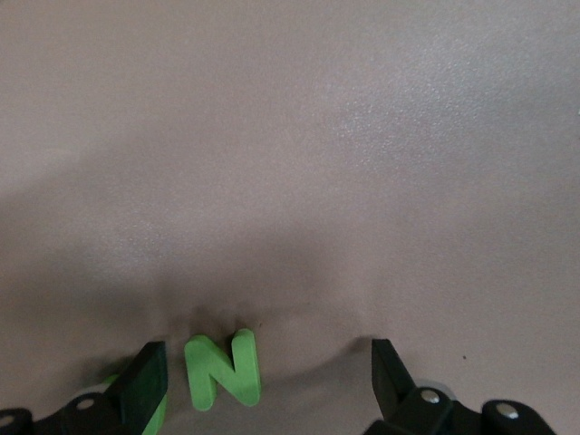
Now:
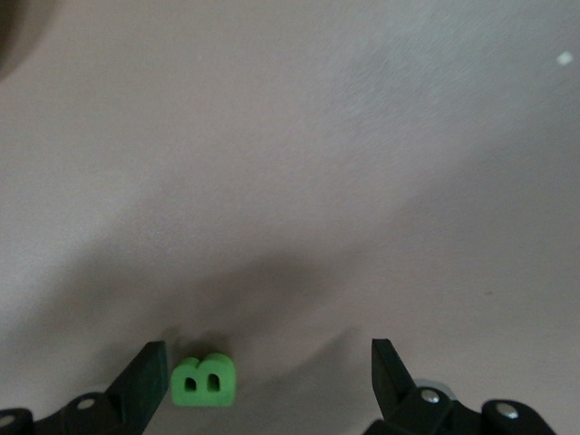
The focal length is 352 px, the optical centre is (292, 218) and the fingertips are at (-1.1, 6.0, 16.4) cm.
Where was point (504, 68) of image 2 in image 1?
[517, 112]
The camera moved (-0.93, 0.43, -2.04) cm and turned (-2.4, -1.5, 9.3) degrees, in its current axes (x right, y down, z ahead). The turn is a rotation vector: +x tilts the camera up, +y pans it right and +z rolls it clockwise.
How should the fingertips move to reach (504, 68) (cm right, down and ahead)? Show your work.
In image 1: (517, 112)
Lens distortion: small
Corrected for the turn = (517, 112) rotated by (2.4, 1.5, -9.3) degrees = (512, 57)
Shift in y = 57 − 68 = -11 px
Pixels from centre = 57 − 218 = -161 px
Depth = (focal length × move down − pixels from centre × move ahead) ÷ shift = (352 × 0.43 − (-161) × (-2.04)) ÷ (-11) = (151.36 − 328.44) ÷ (-11) = -177.08 ÷ (-11) = 16.1 cm
Right of the camera ≈ 9.8 cm
Down from the camera ≈ -7.0 cm
From the fingertips = (right, down, depth) − fingertips = (9.8, -7.0, 16.1) − (-1.1, 6.0, 16.4) = (10.9, -13.0, -0.3) cm
Between the fingers? no
